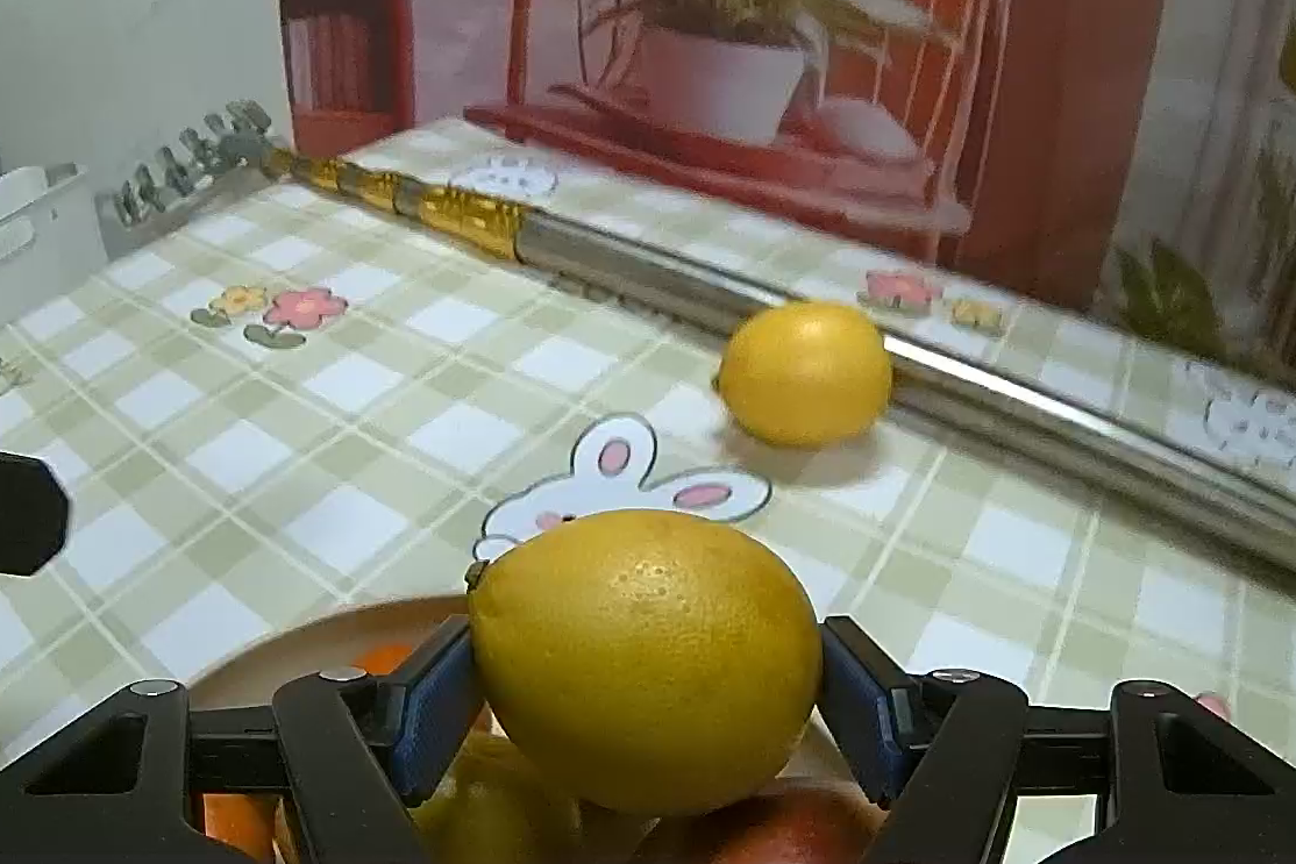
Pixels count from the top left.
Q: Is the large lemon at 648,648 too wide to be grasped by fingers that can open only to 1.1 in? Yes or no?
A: Yes
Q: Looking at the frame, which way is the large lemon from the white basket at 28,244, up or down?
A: down
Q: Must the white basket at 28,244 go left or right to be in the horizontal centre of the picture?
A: right
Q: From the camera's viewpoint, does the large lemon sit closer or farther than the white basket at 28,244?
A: closer
